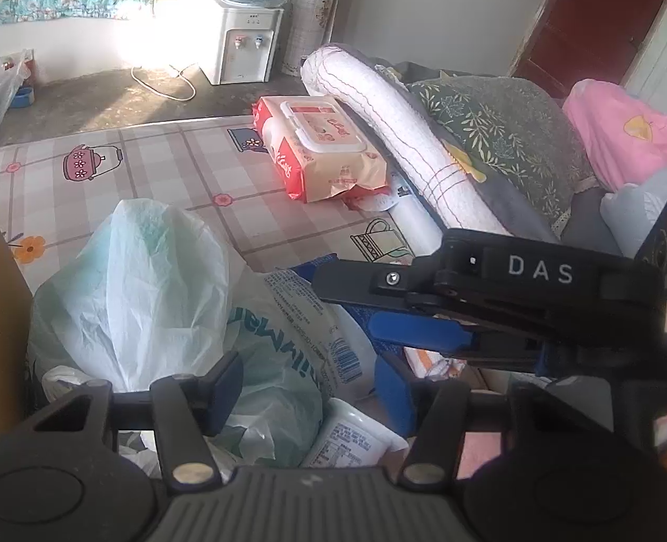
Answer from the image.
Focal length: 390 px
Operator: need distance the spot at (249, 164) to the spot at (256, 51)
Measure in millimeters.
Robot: It's about 1281 mm.
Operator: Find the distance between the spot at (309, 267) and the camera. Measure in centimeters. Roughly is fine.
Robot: 33 cm.
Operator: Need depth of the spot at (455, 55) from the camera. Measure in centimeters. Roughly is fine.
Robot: Roughly 216 cm.
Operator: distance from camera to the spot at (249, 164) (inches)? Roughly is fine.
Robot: That's 18 in.
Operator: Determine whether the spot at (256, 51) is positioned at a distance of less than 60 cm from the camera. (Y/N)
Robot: N
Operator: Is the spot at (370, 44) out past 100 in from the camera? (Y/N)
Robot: N
